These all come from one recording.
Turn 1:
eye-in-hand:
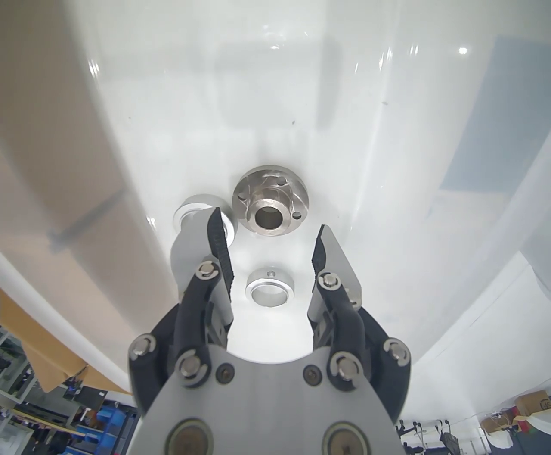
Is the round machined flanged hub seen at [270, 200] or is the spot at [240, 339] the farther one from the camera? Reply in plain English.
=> Measured from the camera, the farther of the round machined flanged hub seen at [270, 200] and the spot at [240, 339] is the spot at [240, 339].
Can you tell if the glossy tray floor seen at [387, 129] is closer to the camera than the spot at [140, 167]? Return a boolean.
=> true
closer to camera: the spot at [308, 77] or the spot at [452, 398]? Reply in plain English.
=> Of the spot at [308, 77] and the spot at [452, 398], the lower depth value goes to the spot at [308, 77].
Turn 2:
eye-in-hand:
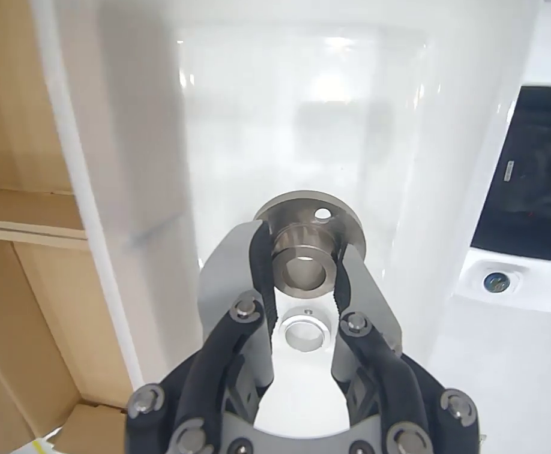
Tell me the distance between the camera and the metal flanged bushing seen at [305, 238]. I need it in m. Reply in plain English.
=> The distance from the camera to the metal flanged bushing seen at [305, 238] is 0.127 m.
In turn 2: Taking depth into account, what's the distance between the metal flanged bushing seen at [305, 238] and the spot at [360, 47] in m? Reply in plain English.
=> The vector from the metal flanged bushing seen at [305, 238] to the spot at [360, 47] has a length of 0.139 m.
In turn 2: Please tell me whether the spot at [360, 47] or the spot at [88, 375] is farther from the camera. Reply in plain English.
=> Out of the spot at [360, 47] and the spot at [88, 375], the one further from the camera is the spot at [88, 375].
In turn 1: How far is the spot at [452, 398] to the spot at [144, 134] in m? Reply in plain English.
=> The direct distance between the spot at [452, 398] and the spot at [144, 134] works out to 3.901 m.
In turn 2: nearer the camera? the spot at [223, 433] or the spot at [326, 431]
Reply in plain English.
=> Of the spot at [223, 433] and the spot at [326, 431], the shallower in depth is the spot at [223, 433].
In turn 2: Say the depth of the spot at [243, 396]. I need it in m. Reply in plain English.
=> The spot at [243, 396] lies at roughly 0.083 m from the camera.
